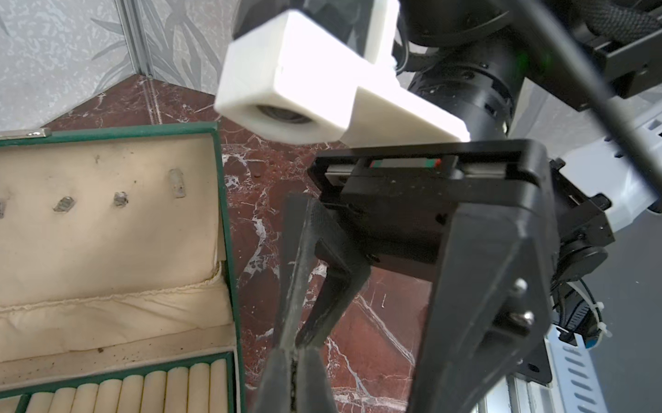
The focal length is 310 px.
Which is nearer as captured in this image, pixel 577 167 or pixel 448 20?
pixel 448 20

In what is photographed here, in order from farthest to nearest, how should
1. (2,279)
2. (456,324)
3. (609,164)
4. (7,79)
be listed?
(7,79)
(609,164)
(2,279)
(456,324)

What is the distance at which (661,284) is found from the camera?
1.511 feet

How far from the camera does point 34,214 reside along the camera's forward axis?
0.19 metres

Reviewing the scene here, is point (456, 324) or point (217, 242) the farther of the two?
point (217, 242)

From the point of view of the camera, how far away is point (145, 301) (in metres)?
0.24

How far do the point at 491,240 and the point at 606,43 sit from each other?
12.1 cm

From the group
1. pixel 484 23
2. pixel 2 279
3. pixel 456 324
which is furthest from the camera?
pixel 2 279

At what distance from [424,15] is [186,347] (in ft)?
0.89

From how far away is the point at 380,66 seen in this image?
0.09m

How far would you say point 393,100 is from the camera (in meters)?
0.10

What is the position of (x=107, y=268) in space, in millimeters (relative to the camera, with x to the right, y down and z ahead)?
(-173, 45, 223)

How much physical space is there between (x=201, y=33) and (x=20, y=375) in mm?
631

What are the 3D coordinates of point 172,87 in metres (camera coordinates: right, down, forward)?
(-0.349, -0.245, 0.631)

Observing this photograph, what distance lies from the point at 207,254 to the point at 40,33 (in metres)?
0.57

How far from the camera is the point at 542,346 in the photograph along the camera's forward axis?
1.183ft

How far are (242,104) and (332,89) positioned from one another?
2.4 centimetres

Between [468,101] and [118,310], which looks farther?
[118,310]

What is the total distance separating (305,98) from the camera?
7.4cm

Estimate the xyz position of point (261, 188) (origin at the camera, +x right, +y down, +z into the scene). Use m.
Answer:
(-0.109, -0.026, 0.466)

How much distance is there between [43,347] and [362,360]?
0.28 metres

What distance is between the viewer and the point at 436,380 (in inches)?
3.80

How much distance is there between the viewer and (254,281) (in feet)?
1.18
